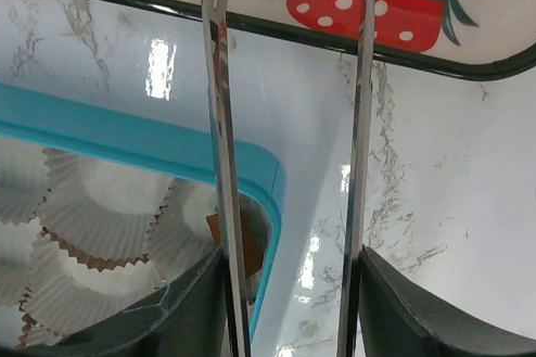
Hey, is the white strawberry-printed tray at pixel x=470, y=1 within 8 centimetres of your fingertips right now? Return a boolean.
=> False
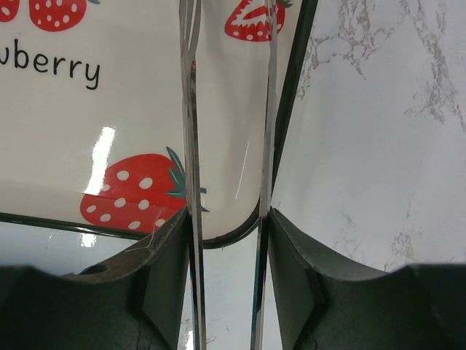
Hey, is the white strawberry-printed tray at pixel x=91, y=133 within 23 centimetres of your fingertips right now? Return a boolean.
=> True
